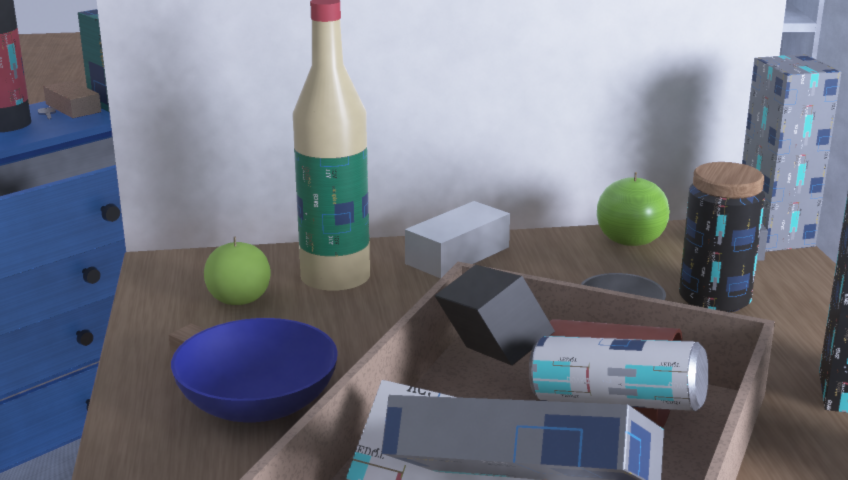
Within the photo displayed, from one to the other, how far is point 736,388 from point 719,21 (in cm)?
54.4

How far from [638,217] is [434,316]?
33.4 centimetres

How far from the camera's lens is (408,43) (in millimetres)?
1354

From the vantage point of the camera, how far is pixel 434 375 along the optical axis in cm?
106.1

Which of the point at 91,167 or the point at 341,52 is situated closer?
the point at 341,52

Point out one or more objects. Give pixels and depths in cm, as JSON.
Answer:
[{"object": "jar", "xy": [722, 236], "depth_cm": 113.8}, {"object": "box", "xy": [523, 438], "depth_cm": 73.6}]

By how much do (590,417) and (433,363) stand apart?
0.372 meters

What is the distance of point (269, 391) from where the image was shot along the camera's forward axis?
1034mm

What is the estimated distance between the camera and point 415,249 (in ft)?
4.163

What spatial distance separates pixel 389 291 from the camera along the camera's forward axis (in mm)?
1225

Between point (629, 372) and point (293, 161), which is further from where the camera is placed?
point (293, 161)

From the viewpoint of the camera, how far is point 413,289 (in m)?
1.230

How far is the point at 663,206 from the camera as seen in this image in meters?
1.298

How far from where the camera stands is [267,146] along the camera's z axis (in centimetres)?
138.2

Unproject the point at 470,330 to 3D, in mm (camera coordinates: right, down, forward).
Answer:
(40, 79, 1000)

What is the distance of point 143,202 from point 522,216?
471 mm

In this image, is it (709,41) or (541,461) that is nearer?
(541,461)

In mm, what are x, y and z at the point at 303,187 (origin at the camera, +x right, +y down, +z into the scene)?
(-125, -54, 1192)
